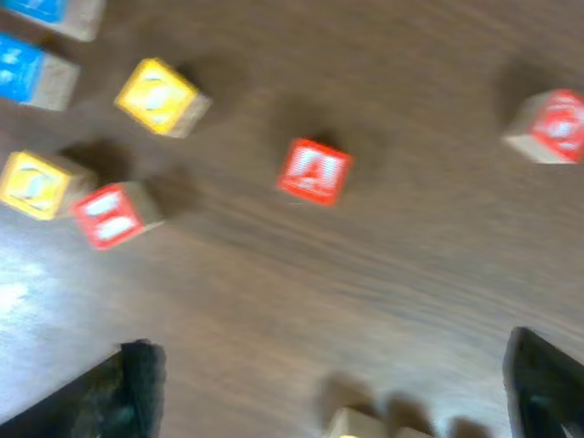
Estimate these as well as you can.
Query: fingertips to the red block located at 316,166, full move in tool frame pls
In mm, please.
Result: 2 mm left, 2 mm up and 140 mm forward to get there.
Query: fingertips to the blue-topped block located at 9,65, full move in tool frame pls
In mm, please.
Result: 170 mm left, 54 mm up and 156 mm forward to get there.
